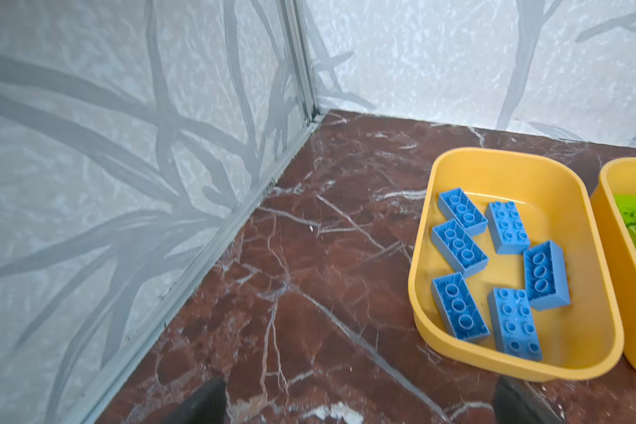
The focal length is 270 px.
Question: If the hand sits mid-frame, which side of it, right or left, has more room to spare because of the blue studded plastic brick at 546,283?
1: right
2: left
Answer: 2

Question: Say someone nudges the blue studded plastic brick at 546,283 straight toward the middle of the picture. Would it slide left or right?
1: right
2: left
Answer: 2

